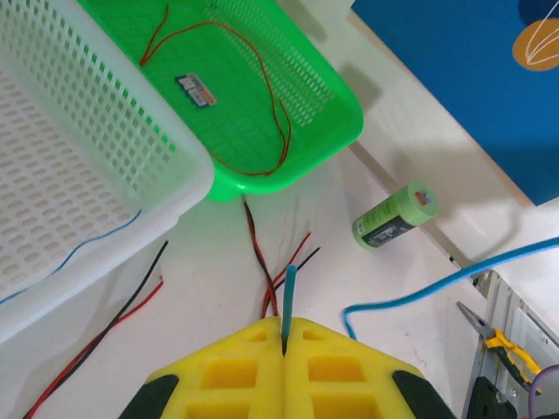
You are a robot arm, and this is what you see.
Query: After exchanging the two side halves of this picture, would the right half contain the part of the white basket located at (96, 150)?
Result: yes
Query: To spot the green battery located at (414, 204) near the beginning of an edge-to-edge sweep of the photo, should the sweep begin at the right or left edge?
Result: right
